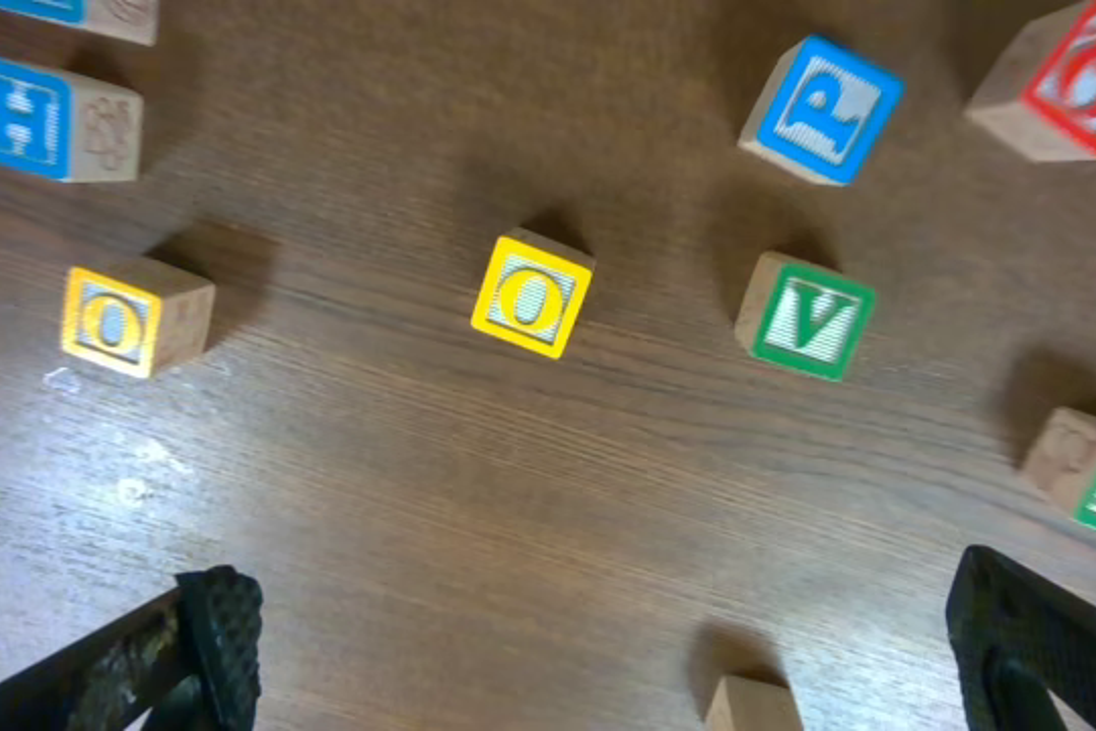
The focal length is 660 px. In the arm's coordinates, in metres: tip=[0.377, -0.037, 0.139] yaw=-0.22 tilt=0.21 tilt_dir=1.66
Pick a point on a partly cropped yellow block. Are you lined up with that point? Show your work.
Partly cropped yellow block: pixel (538, 271)
Spot straight below the gripper: (609, 358)
Gap right in the picture: about -0.021 m
Gap up in the picture: about 0.034 m
Picture right, in the arm's axes = (cos(yaw), sin(yaw)) = (cos(-0.22), sin(-0.22)) = (0.976, -0.218)
Picture up, in the arm's axes = (-sin(yaw), cos(yaw)) = (0.218, 0.976)
Move = gap right * picture right + gap up * picture up = -0.021 * (0.976, -0.218) + 0.034 * (0.218, 0.976) = (-0.013, 0.038) m
Goal = tip + move = (0.377, -0.037) + (-0.013, 0.038) = (0.364, 0.001) m
Distance to move = sqrt((-0.013)^2 + 0.038^2) = 0.040 m
Lined up (within 0.02 m)? 0.040 >= 0.02, so no
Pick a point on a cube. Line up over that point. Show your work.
Cube: pixel (829, 100)
Spot straight below the gripper: (609, 358)
Gap right in the picture: about 0.060 m
Gap up in the picture: about 0.083 m
Picture right, in the arm's axes = (cos(yaw), sin(yaw)) = (cos(-0.22), sin(-0.22)) = (0.976, -0.218)
Picture up, in the arm's axes = (-sin(yaw), cos(yaw)) = (0.218, 0.976)
Move = gap right * picture right + gap up * picture up = 0.060 * (0.976, -0.218) + 0.083 * (0.218, 0.976) = (0.077, 0.068) m
Goal = tip + move = (0.377, -0.037) + (0.077, 0.068) = (0.454, 0.031) m
Distance to move = sqrt(0.077^2 + 0.068^2) = 0.103 m
Lined up before moving (within 0.02 m)? 0.103 >= 0.02, so no
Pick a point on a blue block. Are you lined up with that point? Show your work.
Blue block: pixel (21, 98)
Spot straight below the gripper: (609, 358)
Gap right in the picture: about -0.175 m
Gap up in the picture: about 0.084 m
Picture right, in the arm's axes = (cos(yaw), sin(yaw)) = (cos(-0.22), sin(-0.22)) = (0.976, -0.218)
Picture up, in the arm's axes = (-sin(yaw), cos(yaw)) = (0.218, 0.976)
Move = gap right * picture right + gap up * picture up = -0.175 * (0.976, -0.218) + 0.084 * (0.218, 0.976) = (-0.152, 0.120) m
Goal = tip + move = (0.377, -0.037) + (-0.152, 0.120) = (0.225, 0.083) m
Distance to move = sqrt((-0.152)^2 + 0.120^2) = 0.194 m
Lined up (within 0.02 m)? 0.194 >= 0.02, so no
